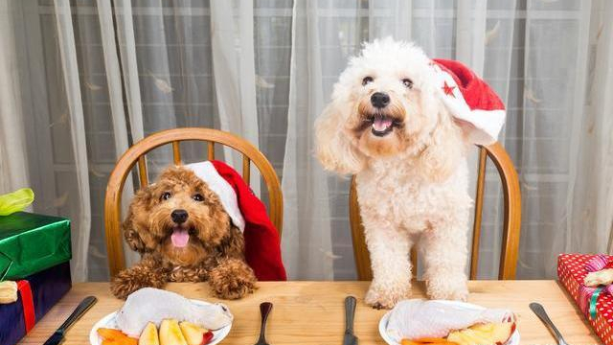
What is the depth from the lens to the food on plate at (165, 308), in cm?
77.1
